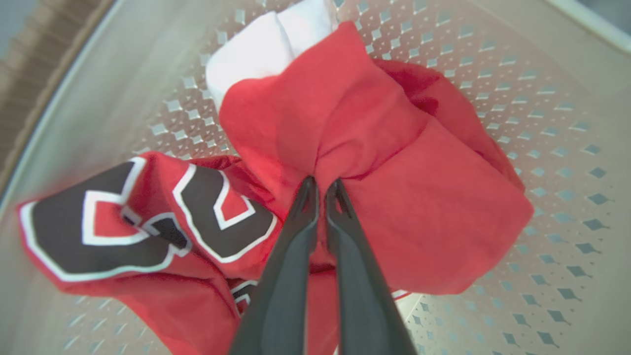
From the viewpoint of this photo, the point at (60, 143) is 8.4 cm away.
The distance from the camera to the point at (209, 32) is 11.5 cm.
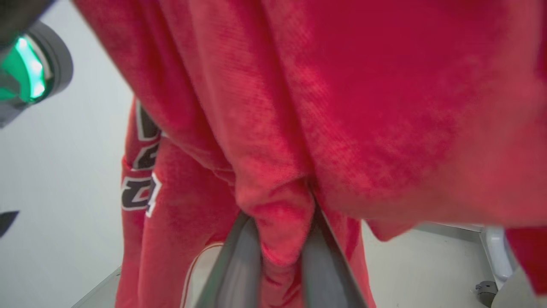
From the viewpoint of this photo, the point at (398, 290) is 49.8 cm away.
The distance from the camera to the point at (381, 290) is 50.5 cm.
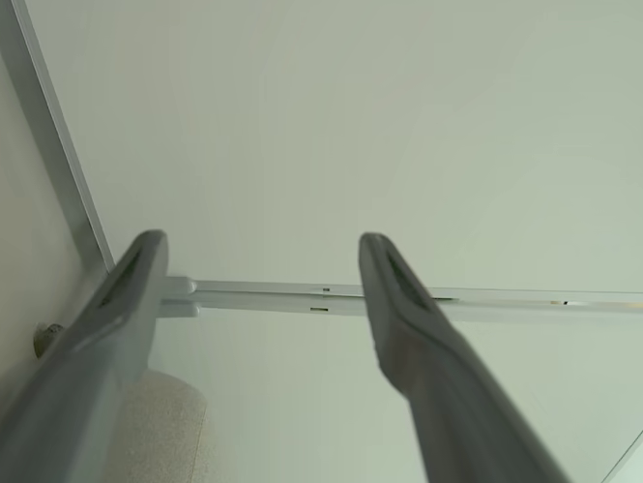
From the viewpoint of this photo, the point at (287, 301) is 87.5 cm away.
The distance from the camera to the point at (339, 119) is 66.4 cm.
